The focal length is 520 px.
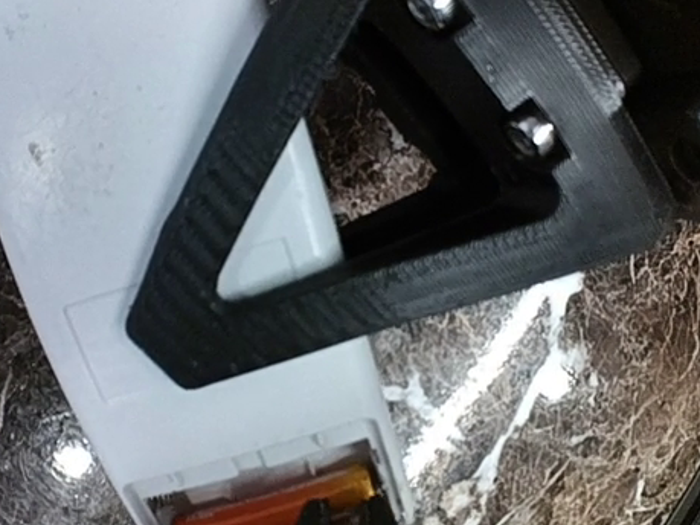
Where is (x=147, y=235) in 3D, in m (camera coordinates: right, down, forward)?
(-0.030, -0.004, 0.074)

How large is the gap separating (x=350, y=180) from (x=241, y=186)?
107 millimetres

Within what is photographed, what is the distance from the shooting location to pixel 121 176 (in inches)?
2.82

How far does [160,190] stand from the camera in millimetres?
73

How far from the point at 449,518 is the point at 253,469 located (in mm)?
107

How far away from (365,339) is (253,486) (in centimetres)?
3.6

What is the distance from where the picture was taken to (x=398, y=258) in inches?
2.85

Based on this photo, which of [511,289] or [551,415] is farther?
[551,415]

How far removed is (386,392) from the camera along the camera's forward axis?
0.168 m

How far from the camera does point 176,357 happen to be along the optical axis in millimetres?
75

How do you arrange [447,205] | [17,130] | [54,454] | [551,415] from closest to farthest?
[17,130]
[447,205]
[54,454]
[551,415]

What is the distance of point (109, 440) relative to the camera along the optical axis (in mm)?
81

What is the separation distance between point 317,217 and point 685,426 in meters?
0.199

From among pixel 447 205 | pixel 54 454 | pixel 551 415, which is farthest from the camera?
pixel 551 415

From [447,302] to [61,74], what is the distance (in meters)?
0.066

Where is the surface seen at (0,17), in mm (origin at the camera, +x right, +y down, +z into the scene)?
(-54, -38, 62)

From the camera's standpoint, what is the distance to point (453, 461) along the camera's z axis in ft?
0.554

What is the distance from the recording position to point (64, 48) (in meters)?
0.065

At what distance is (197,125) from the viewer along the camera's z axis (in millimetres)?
72

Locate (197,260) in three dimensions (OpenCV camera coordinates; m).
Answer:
(-0.021, 0.000, 0.070)

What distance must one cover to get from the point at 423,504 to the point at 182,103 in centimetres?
15.1

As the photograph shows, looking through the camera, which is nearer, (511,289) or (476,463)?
(511,289)

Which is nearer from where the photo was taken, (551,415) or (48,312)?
(48,312)
